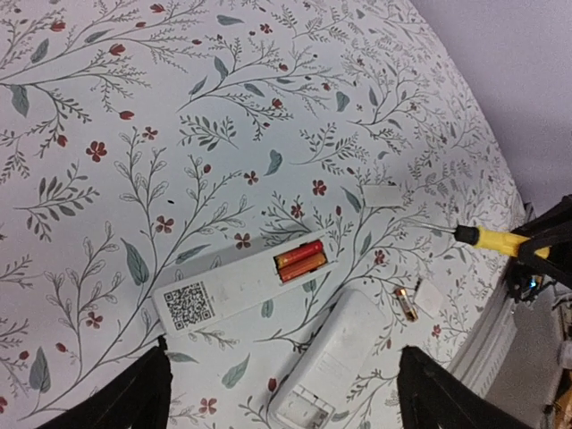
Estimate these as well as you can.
The approach depth from the fingertips to the screwdriver is about 10.8 cm.
Relative to the jaws, the side-to-side position of the screwdriver is 18.0 cm to the right.
The estimated depth of the orange battery @ (x=284, y=259) from the camera is 22.9 cm.
